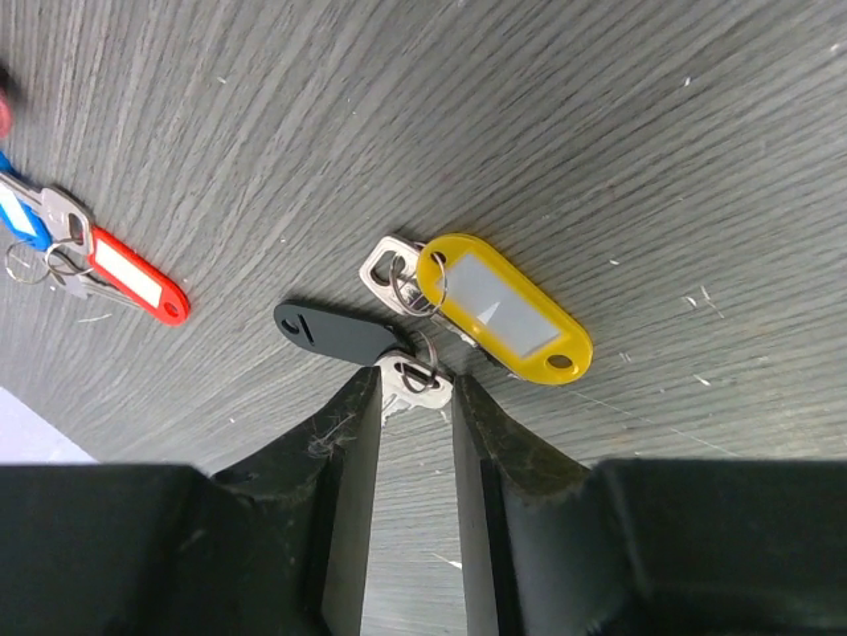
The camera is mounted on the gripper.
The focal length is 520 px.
the yellow-tagged key at pixel (x=492, y=301) overall length - 48 mm
the black-tagged key at pixel (x=319, y=330) distance from the blue-tagged key at pixel (x=24, y=224) - 137 mm
shallower of the blue-tagged key at pixel (x=24, y=224) and the yellow-tagged key at pixel (x=492, y=301) - the yellow-tagged key
the red-tagged key at pixel (x=113, y=259) camera range - 187 mm
